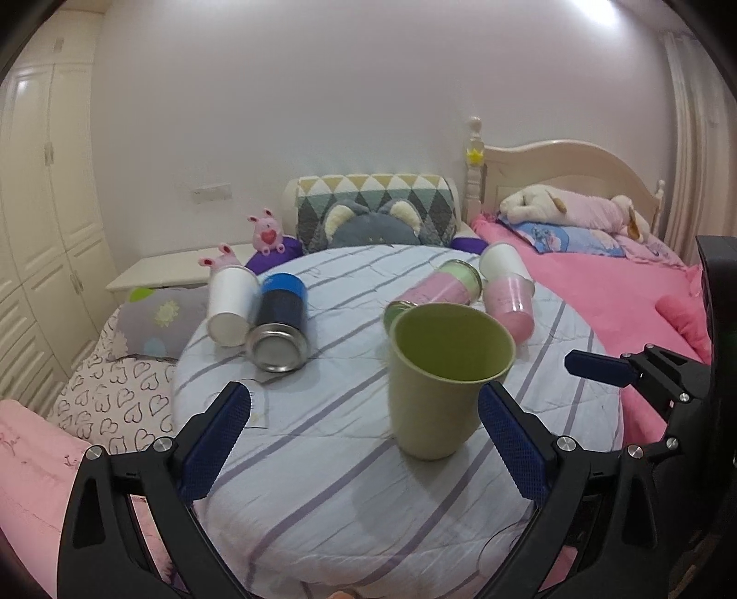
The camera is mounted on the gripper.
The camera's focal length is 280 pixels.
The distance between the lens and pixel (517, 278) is 30.3 cm.
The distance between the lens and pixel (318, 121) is 106.4 cm.
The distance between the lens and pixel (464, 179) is 120.5 cm.
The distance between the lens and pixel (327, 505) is 15.8 cm.
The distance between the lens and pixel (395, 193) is 109.7 cm.
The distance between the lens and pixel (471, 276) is 33.4 cm.
